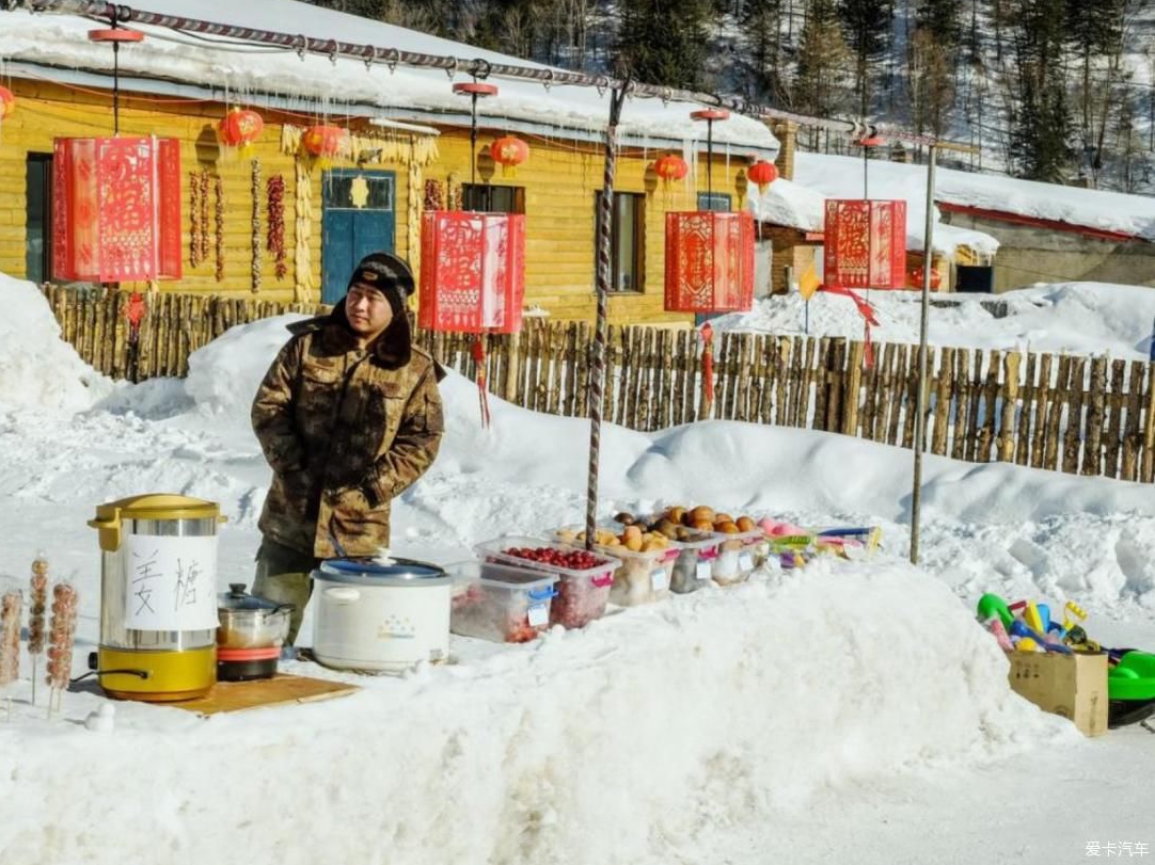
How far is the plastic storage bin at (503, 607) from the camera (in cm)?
619.5
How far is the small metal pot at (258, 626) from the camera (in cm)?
539.5
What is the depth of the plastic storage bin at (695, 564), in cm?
703.5
